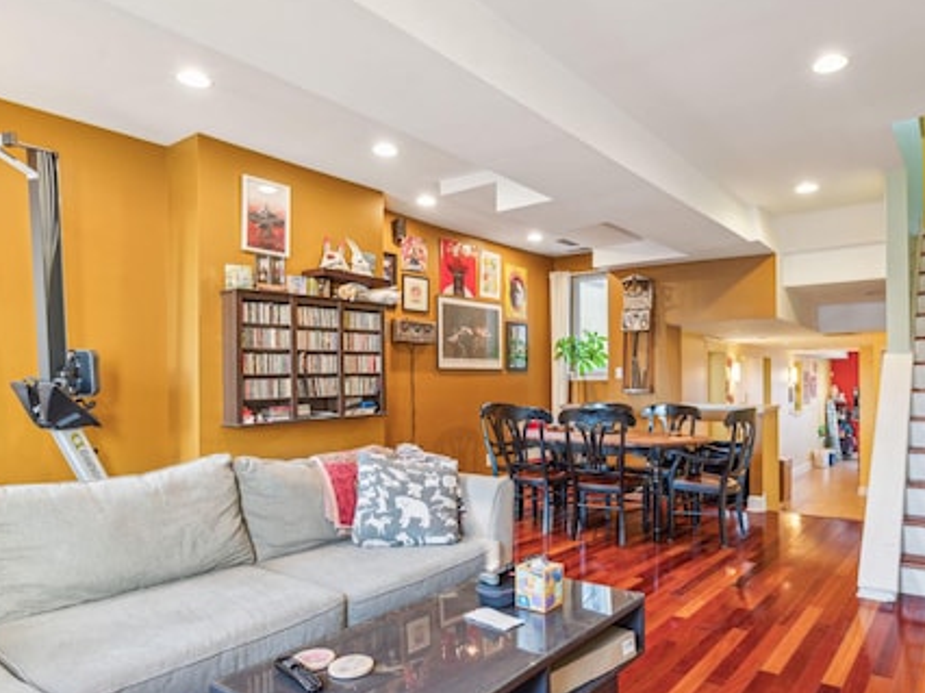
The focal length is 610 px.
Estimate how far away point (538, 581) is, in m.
1.942
